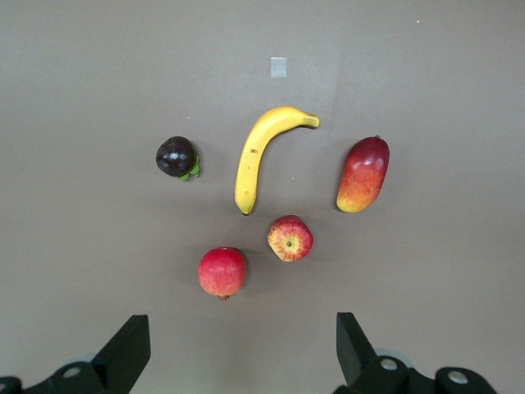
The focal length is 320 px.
Question: Suppose the apple at (290, 238) and the dark purple fruit at (177, 159) switched positions. On which side of the apple at (290, 238) would the dark purple fruit at (177, 159) then be, left or right?
Answer: Right.

Question: A horizontal scan of the image sees the apple at (290, 238) before the dark purple fruit at (177, 159). At which edge, right or left, does the scan finish?
Answer: Left.

